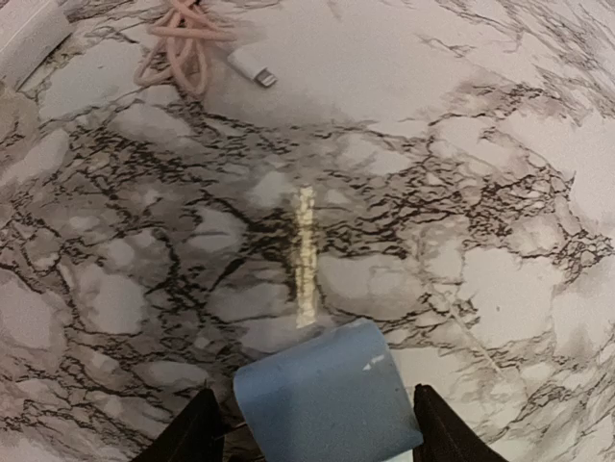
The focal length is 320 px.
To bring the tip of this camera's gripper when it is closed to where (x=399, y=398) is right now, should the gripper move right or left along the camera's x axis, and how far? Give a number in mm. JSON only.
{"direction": "right", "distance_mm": 23}

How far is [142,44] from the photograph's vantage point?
4.47 inches

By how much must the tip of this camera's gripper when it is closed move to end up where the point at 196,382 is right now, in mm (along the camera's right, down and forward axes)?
(-40, -5, 4)

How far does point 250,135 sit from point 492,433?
0.523 ft

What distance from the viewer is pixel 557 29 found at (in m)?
0.17

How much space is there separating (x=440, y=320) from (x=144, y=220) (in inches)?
4.48

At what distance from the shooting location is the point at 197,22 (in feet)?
0.39

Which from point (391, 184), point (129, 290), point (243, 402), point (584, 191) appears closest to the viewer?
point (243, 402)

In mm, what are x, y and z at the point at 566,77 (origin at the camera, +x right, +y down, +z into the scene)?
(172, -109, 156)

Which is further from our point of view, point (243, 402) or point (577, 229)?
point (577, 229)

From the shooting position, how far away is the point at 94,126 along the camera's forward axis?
0.10m

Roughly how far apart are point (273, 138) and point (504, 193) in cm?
10.3

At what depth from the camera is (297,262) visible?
10.9 centimetres

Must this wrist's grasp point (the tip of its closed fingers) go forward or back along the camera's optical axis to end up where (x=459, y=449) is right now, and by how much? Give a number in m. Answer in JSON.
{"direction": "back", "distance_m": 0.036}

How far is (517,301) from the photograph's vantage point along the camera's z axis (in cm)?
12.1

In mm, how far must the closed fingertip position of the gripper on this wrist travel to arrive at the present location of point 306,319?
30

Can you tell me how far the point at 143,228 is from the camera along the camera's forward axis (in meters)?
0.10

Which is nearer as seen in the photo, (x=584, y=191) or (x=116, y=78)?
(x=116, y=78)

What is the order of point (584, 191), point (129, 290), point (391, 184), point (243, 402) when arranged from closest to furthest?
point (243, 402)
point (129, 290)
point (391, 184)
point (584, 191)

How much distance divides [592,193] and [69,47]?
0.29 meters

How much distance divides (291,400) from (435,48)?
164 mm

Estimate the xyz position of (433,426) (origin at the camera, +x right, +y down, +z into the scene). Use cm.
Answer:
(3.2, 5.0, 7.3)

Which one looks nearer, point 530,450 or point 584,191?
point 530,450

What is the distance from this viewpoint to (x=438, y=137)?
127mm

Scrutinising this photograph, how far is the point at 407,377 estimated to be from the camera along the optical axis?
108 millimetres

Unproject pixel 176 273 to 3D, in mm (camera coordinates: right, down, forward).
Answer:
(-46, 12, 102)

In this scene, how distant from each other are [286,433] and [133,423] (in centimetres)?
6.1
